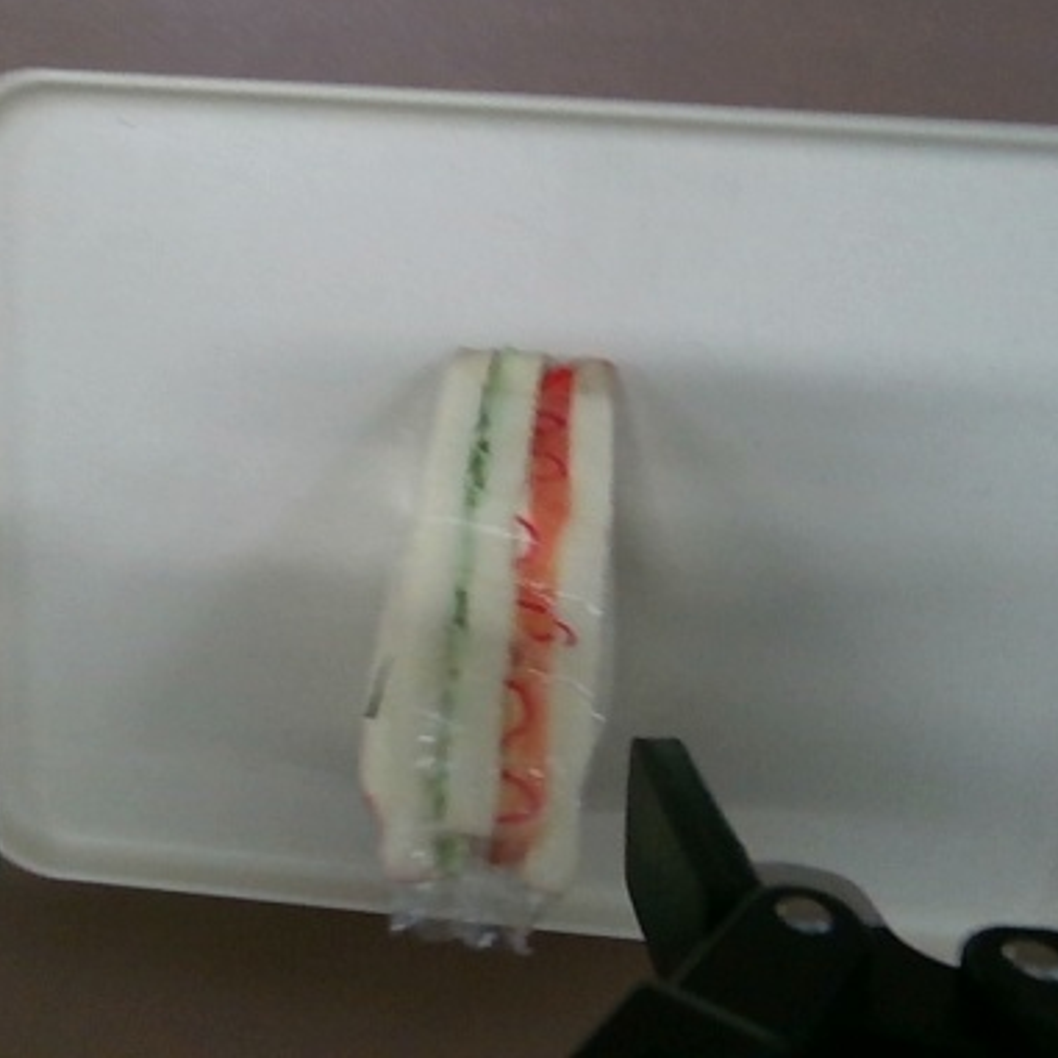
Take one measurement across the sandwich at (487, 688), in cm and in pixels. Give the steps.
Physical span ≈ 15.4 cm
Edges: (444, 926), (548, 358)
Span in pixels = √((548 - 444)² + (926 - 358)²) = 577 px
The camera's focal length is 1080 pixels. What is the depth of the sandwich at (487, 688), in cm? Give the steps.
Distance = focal length · physical span / span in pixels = 1080 · 15.4 / 577 = 28.8 cm
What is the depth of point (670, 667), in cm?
34.0
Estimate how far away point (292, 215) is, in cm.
31.8
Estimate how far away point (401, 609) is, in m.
0.278
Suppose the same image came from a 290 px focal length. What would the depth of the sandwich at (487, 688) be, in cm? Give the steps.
Distance = focal length · physical span / span in pixels = 290 · 15.4 / 577 = 7.7 cm
